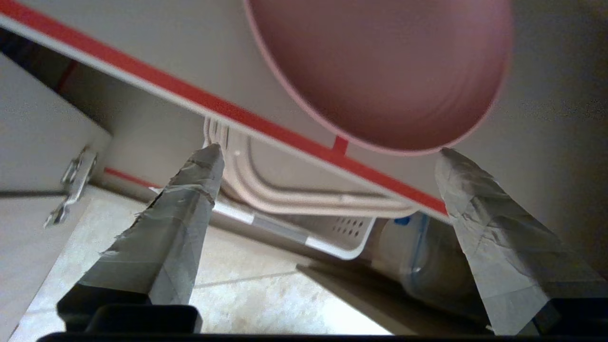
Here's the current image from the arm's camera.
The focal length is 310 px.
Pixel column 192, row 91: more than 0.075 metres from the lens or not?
Yep

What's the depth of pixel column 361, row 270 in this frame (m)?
0.591

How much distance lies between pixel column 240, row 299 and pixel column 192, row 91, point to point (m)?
0.579

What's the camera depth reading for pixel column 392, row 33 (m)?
0.224

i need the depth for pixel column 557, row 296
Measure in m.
0.070

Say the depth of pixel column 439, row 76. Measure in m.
0.232

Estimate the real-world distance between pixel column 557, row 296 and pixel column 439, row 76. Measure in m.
0.197

